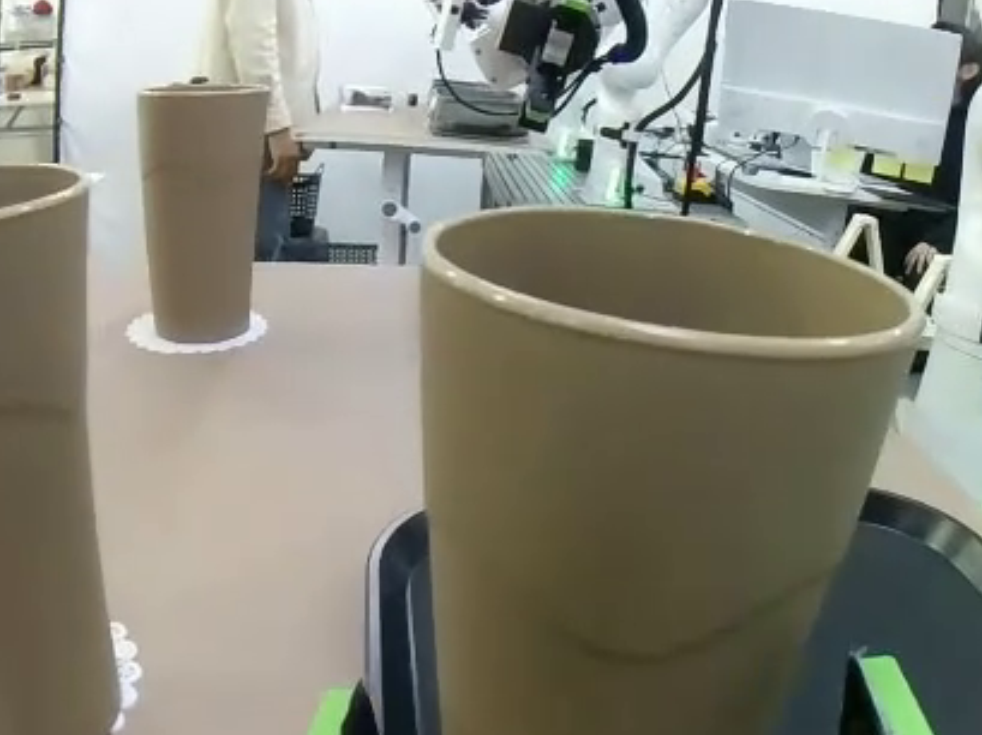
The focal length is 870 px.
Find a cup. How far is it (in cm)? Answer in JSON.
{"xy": [644, 582], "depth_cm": 12.4}
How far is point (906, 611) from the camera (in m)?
0.33
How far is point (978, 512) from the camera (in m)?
0.42
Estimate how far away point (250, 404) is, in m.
0.45
